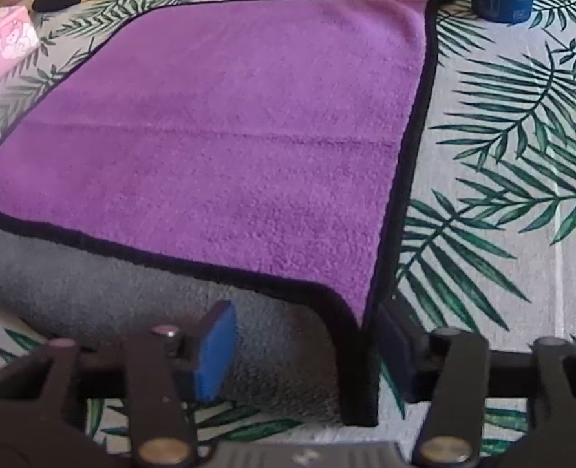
The distance from the camera to the spot at pixel (300,190) minus the distance to the spot at pixel (532,315) comes out to 0.058 m.
Along the camera's viewing axis, the spot at pixel (231,286) is 0.183 m out.
The distance of the spot at pixel (300,190) from the spot at pixel (251,91) is about 0.093 m.
